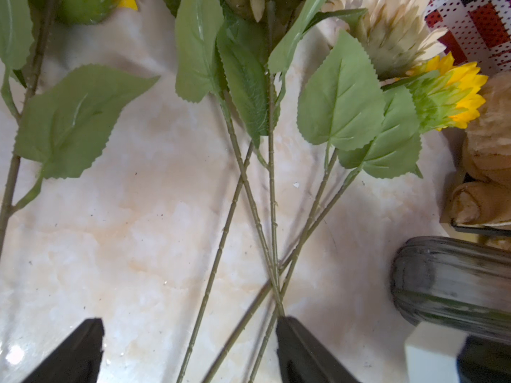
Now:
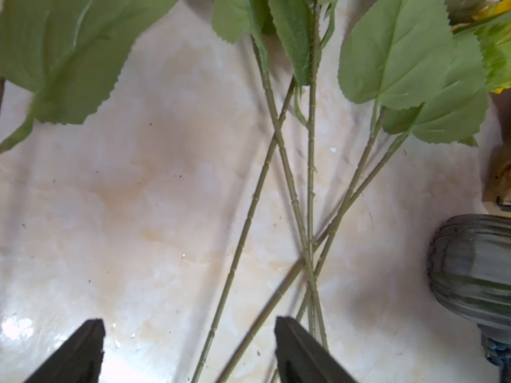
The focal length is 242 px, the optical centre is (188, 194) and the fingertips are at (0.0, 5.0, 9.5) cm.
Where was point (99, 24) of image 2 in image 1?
[93, 105]
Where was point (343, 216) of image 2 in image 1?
[305, 243]
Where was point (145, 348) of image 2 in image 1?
[132, 365]
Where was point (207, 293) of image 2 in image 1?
[187, 315]
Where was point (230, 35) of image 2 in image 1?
[195, 97]
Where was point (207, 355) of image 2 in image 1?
[185, 369]
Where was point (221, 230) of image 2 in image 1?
[198, 259]
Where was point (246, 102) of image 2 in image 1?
[218, 150]
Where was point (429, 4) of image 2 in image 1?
[362, 68]
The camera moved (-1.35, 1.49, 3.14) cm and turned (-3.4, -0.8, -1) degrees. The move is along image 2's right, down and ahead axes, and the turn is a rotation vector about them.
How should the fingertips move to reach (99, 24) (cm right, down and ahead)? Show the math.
Match in image 1: (93, 105)
Lens distortion: small
Without the rotation = (93, 105) rotated by (3.4, 0.8, 1) degrees = (96, 87)
Shift in y = 87 - 24 = 63 px
Pixels from centre = 87 - 194 = -107 px
Depth = (focal length * move down - pixels from centre * move ahead) / shift = (242 * 1.49 - (-107) * 3.14) / 63 = (360.58 - (-335.98)) / 63 = 696.56 / 63 = 11.1 cm
Right of the camera: about -4.1 cm
Down from the camera: about -7.4 cm
Offset = (right, down, depth) - fingertips = (-4.1, -7.4, 11.1) - (0.0, 5.0, 9.5) = (-4.1, -12.4, 1.6) cm
Between the fingers? no
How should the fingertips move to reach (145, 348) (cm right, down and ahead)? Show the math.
Match in image 1: (132, 365)
Lens distortion: small
Without the rotation = (132, 365) rotated by (3.4, 0.8, 1) degrees = (135, 343)
Shift in x = 135 - 145 = -10 px
Pixels from centre = 135 - 188 = -53 px
Depth = (focal length * move right - pixels from centre * move ahead) / shift = (242 * (-1.35) - (-53) * 3.14) / (-10) = (-326.7 - (-166.42)) / (-10) = -160.28 / (-10) = 16.0 cm
Right of the camera: about -2.9 cm
Down from the camera: about 9.5 cm
Offset = (right, down, depth) - fingertips = (-2.9, 9.5, 16.0) - (0.0, 5.0, 9.5) = (-2.9, 4.5, 6.5) cm
Between the fingers? no
